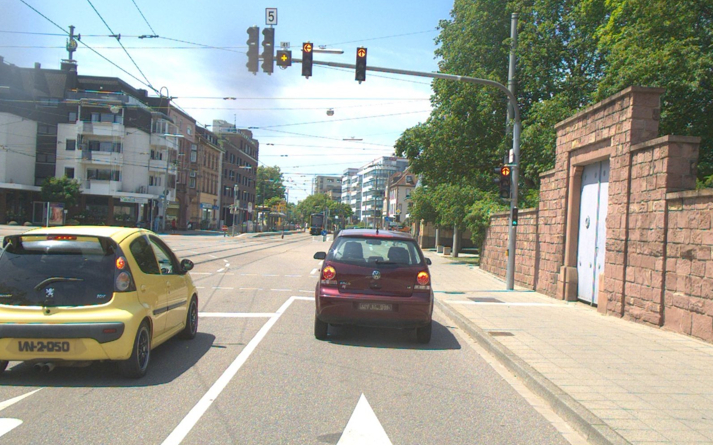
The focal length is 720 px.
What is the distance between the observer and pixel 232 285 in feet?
57.6

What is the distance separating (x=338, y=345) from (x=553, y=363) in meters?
2.78

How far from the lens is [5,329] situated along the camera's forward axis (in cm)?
684

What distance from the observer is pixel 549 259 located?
57.9ft

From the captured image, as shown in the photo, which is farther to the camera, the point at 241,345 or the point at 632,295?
the point at 632,295

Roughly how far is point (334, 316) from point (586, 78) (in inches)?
896

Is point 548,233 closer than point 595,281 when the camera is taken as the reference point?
No

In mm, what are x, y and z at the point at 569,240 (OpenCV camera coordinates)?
(4784, 388, 16105)

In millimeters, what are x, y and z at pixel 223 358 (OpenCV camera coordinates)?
(-1506, 1467, 8207)

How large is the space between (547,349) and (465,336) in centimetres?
196

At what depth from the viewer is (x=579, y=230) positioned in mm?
16067

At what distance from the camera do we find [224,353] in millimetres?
8429

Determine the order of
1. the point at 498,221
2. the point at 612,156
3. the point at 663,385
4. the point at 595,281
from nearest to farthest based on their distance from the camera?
1. the point at 663,385
2. the point at 612,156
3. the point at 595,281
4. the point at 498,221

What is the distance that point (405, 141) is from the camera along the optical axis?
32.7 meters

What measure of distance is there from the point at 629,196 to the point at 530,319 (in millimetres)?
2817

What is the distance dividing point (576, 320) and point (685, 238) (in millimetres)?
2199

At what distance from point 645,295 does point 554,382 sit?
5.62 m

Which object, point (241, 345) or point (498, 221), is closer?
point (241, 345)

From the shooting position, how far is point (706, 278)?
975cm

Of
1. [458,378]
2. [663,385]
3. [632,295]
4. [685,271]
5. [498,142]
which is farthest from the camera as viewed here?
[498,142]

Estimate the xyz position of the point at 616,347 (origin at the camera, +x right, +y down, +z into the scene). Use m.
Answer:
(3.22, 1.48, 8.83)

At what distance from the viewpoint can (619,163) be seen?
1309cm

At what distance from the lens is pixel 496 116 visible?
29.0 m
